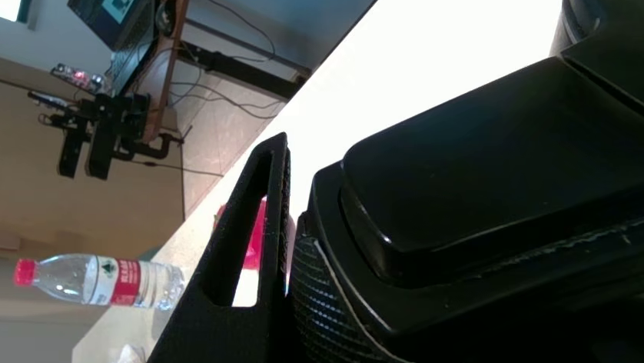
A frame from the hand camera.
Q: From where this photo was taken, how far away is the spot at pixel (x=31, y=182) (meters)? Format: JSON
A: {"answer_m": 2.463}
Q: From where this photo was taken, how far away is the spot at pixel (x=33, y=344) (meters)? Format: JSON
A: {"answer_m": 2.018}
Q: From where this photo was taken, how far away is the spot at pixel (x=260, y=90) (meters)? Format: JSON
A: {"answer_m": 1.625}
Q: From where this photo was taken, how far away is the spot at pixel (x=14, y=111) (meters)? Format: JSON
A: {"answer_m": 2.652}
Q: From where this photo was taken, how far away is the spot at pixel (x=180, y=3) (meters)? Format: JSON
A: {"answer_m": 1.176}
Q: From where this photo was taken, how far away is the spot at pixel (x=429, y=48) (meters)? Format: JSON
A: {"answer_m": 0.418}
